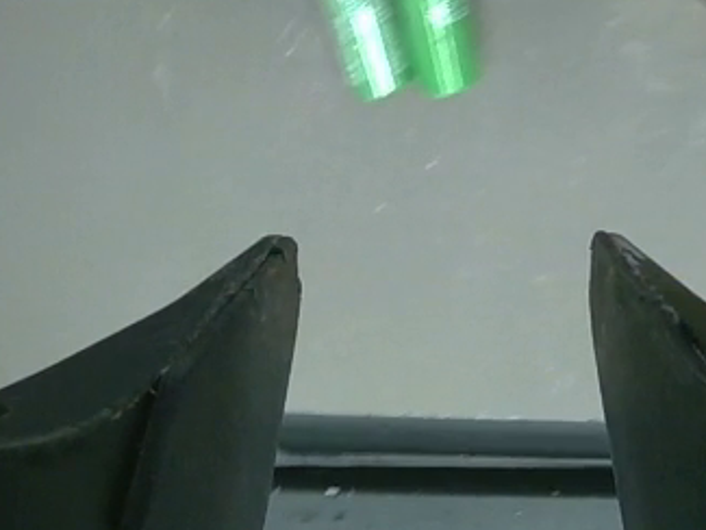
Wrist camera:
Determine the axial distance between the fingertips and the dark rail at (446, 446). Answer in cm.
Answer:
4.2
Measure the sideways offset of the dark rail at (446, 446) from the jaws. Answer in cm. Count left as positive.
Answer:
-0.3
